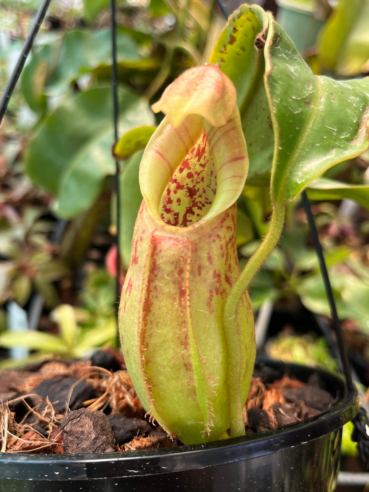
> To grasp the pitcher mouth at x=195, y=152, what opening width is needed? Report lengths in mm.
33
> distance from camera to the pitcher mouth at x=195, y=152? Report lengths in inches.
7.2
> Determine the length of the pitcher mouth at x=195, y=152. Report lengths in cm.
5.5
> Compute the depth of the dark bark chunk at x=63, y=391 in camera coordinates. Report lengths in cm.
20.6
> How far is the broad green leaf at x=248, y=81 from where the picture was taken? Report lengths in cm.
19.0
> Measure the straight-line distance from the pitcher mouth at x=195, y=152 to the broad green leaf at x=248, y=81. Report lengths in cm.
3.3
